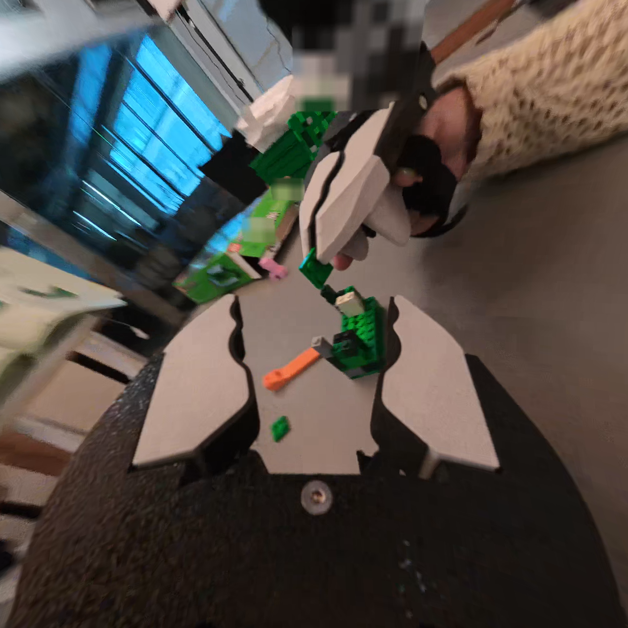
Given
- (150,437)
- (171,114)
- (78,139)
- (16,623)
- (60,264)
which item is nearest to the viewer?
(16,623)

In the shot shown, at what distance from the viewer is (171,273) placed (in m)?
3.616

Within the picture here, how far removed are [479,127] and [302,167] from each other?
51.1cm

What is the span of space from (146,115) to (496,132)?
17.389ft

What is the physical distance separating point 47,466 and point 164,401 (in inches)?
102.00

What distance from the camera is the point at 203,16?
3.213 metres

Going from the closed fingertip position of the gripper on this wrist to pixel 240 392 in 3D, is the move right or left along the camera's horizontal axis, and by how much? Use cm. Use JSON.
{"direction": "left", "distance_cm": 2.1}

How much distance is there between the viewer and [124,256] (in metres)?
3.905

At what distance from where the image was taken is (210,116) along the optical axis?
13.198 ft

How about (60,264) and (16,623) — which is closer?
(16,623)

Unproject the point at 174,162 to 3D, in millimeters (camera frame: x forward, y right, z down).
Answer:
(4231, -2240, -2435)

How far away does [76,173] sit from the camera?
374.9cm

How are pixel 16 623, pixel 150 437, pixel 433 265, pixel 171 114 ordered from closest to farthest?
pixel 16 623
pixel 150 437
pixel 433 265
pixel 171 114

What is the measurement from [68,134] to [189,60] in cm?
188.4

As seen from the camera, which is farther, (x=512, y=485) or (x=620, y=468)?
(x=620, y=468)

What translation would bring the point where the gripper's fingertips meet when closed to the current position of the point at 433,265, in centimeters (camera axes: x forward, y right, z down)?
(8.1, 10.2, -3.2)

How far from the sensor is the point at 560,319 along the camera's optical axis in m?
0.139

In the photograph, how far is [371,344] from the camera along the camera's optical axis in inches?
7.59

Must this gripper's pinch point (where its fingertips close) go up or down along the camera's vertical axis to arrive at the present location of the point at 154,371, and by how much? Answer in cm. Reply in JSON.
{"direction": "down", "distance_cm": 2.7}

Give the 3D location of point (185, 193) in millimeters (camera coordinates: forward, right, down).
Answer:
(4382, -2130, -2010)

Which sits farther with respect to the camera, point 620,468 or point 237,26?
point 237,26

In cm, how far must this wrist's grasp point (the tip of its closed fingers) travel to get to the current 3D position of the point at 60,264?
432.4

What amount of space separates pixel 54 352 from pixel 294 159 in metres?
0.583

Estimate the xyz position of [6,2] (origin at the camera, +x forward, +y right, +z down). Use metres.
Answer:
(2.032, -2.375, -2.406)

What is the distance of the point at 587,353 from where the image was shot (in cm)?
12.4

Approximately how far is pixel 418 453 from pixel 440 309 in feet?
0.492

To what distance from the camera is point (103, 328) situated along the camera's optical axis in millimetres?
3244
